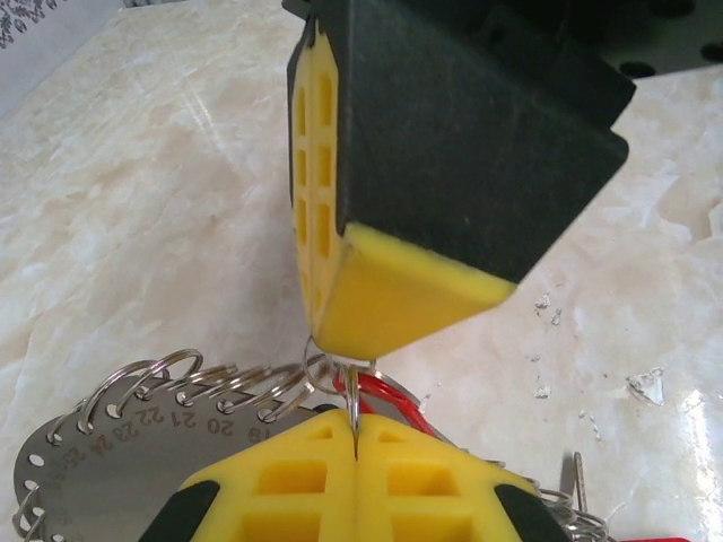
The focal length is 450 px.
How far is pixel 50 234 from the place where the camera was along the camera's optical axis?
0.341 metres

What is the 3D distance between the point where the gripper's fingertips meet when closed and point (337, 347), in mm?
19

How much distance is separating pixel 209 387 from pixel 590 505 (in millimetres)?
148

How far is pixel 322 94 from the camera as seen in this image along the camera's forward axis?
81 millimetres

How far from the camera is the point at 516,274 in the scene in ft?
0.264

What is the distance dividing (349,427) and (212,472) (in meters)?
0.027

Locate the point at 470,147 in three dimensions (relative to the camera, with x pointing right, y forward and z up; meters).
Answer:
(0.019, 0.071, 0.020)

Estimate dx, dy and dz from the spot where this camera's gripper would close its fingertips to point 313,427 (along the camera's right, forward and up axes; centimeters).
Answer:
(-0.8, -1.1, 0.6)

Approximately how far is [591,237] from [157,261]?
10.51 inches

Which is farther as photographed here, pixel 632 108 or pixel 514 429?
pixel 632 108

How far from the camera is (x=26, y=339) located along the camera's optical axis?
28.0 cm

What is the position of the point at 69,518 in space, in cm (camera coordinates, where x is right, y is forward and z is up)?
(-8.8, 13.5, -7.5)

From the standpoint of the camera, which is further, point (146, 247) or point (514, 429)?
point (146, 247)

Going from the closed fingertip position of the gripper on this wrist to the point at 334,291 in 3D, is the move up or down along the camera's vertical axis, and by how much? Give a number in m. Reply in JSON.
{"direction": "up", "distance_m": 0.031}

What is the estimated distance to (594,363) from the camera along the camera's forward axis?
19.8 cm

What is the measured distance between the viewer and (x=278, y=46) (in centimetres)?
45.0

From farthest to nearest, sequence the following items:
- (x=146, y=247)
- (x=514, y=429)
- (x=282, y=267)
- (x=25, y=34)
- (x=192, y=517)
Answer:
(x=25, y=34) → (x=146, y=247) → (x=282, y=267) → (x=514, y=429) → (x=192, y=517)

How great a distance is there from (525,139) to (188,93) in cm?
43.4

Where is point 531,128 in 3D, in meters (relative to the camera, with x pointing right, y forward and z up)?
(0.029, 0.073, 0.024)

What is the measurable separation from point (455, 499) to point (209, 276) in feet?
0.801

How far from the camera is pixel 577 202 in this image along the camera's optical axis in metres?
0.080

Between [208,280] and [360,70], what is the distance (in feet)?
0.773

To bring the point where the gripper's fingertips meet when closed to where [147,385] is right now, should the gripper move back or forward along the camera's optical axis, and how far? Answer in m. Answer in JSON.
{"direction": "forward", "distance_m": 0.035}

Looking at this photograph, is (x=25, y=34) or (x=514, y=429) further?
(x=25, y=34)

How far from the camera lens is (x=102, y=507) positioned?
0.134 meters

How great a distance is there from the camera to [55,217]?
13.89 inches

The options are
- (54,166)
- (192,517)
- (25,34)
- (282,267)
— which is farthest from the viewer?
(25,34)
